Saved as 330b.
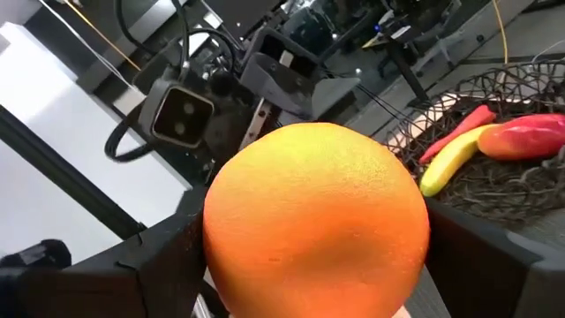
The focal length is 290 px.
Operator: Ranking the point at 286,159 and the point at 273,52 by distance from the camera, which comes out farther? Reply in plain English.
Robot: As for the point at 286,159 and the point at 273,52, the farther away is the point at 273,52.
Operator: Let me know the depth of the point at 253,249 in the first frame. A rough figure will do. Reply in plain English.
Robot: The point at 253,249 in the first frame appears at a camera distance of 3 inches.
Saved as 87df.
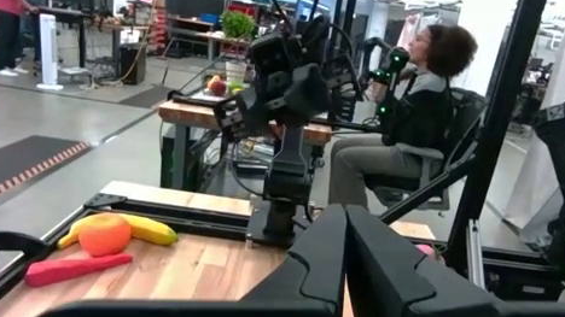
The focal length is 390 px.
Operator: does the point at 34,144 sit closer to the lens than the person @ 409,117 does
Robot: no
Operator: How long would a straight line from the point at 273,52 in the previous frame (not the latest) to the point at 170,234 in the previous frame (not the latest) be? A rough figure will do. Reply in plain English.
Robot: The direct distance between the point at 273,52 in the previous frame (not the latest) and the point at 170,234 in the previous frame (not the latest) works out to 8 inches.
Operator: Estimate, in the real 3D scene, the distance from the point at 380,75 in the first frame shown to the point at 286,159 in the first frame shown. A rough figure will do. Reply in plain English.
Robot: From the point at 380,75 in the first frame shown to the point at 286,159 in the first frame shown it is 154 inches.
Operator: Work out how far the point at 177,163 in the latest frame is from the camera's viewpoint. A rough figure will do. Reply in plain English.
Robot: From where the picture was taken, the point at 177,163 in the latest frame is about 79 inches away.
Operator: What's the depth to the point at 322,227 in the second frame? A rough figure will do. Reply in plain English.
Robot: The point at 322,227 in the second frame sits 3 inches from the camera.
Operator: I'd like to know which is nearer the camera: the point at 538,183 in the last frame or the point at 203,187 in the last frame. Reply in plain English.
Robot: Of the point at 538,183 in the last frame and the point at 203,187 in the last frame, the one in front from the camera's view is the point at 203,187 in the last frame.
